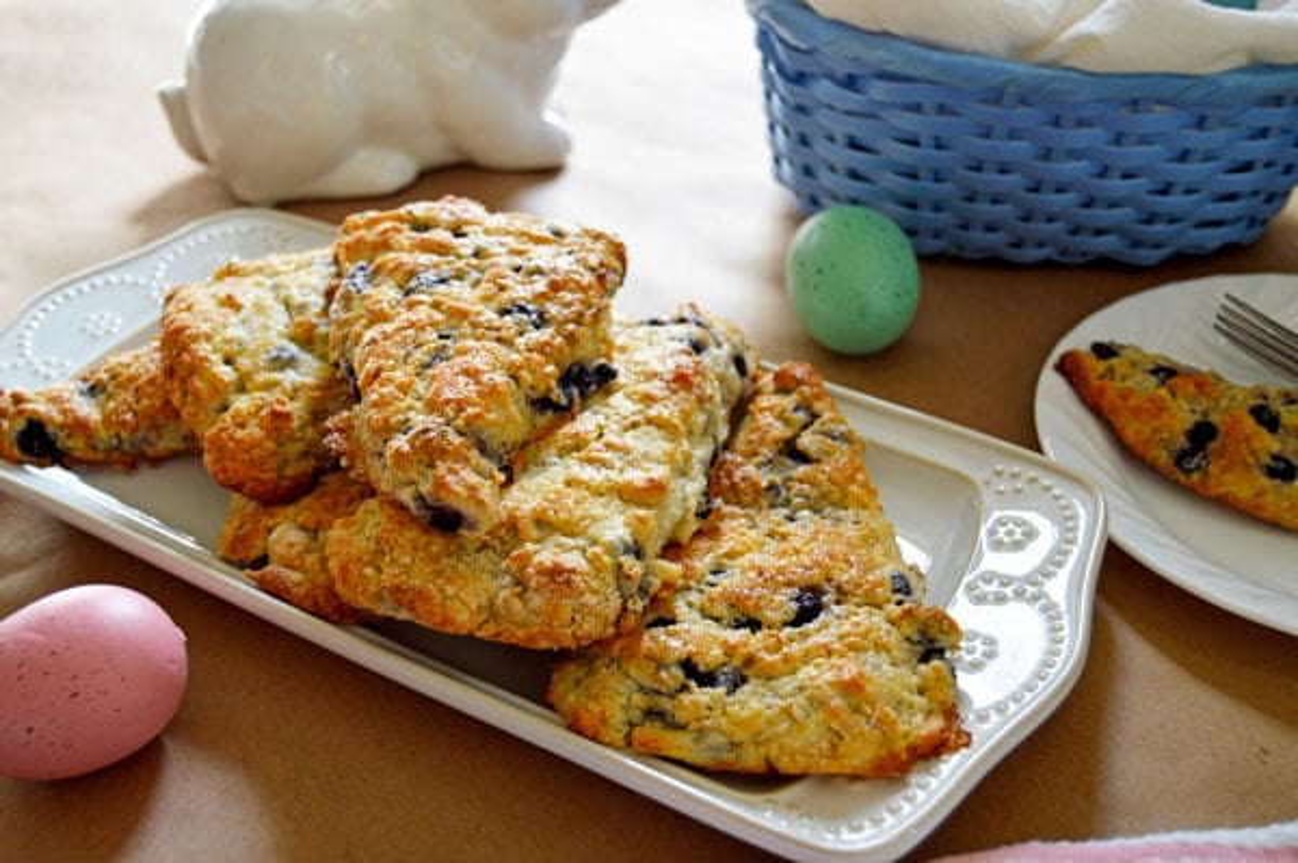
Operator: Please tell me how long the triangular scone at (565, 507) is. Answer in a sentence.
Robot: In the real world, the longest dimension of the triangular scone at (565, 507) is about 113 mm.
Operator: Can I get the width of the green speckled egg at (853, 280)? Answer in a sentence.
Robot: In reality, the green speckled egg at (853, 280) is 44 mm wide.
Operator: The green speckled egg at (853, 280) — depth? Answer in a sentence.
Robot: The distance from the camera to the green speckled egg at (853, 280) is 643 mm.
Operator: Quick one: depth of the triangular scone at (565, 507)? Answer in a sentence.
Robot: The distance from the camera to the triangular scone at (565, 507) is 515 mm.
